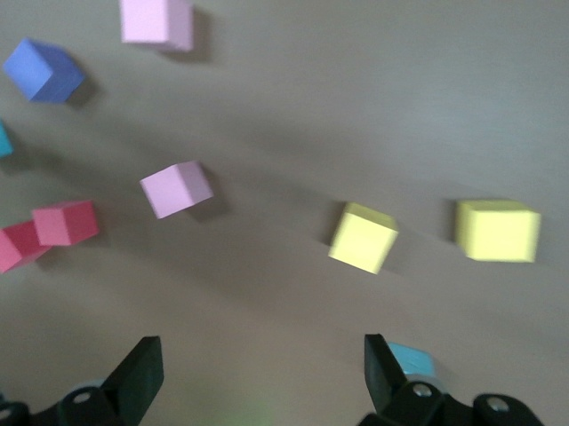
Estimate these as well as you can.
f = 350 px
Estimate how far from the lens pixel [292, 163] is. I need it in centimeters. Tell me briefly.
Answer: The distance from the camera to pixel [292, 163] is 47.8 cm.
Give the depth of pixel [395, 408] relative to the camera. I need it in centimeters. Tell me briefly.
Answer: Pixel [395, 408] is at a depth of 9.6 cm.
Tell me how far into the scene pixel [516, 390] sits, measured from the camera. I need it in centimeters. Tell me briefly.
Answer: The camera is separated from pixel [516, 390] by 48.5 cm.
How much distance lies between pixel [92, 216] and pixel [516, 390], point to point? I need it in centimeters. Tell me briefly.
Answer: Straight-line distance, pixel [92, 216] to pixel [516, 390]: 70.4 cm.
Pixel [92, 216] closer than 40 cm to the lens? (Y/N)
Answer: N
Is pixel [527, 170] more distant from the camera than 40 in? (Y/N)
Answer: N
